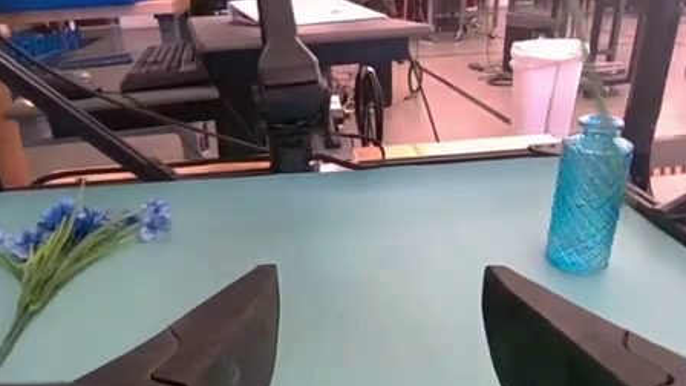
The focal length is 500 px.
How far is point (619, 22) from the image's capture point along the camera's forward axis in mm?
4137

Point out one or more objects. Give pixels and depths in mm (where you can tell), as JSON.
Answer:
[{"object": "blue sprig", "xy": [55, 239], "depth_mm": 477}, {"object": "blue glass vase", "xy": [588, 195]}]

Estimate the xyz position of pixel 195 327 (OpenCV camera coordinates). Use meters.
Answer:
(-0.022, 0.020, 0.074)

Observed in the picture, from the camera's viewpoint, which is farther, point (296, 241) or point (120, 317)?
point (296, 241)

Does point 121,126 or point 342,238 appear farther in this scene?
point 121,126

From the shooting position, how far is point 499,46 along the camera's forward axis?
470.7cm

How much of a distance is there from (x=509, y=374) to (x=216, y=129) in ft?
2.897

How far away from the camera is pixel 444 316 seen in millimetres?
394

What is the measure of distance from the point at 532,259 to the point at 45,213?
50.4 centimetres

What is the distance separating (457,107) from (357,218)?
11.401 ft

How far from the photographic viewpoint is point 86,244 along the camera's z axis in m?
0.482

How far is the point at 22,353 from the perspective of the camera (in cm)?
36.8

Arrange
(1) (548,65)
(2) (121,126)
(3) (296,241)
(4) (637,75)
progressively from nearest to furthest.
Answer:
1. (3) (296,241)
2. (2) (121,126)
3. (4) (637,75)
4. (1) (548,65)

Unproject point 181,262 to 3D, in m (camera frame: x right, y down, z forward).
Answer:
(-0.155, 0.067, 0.473)

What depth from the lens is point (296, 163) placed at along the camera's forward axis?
0.615 m

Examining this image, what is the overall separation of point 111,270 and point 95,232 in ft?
0.192

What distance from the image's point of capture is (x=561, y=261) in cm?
44.1

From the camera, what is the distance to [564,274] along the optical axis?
436 millimetres
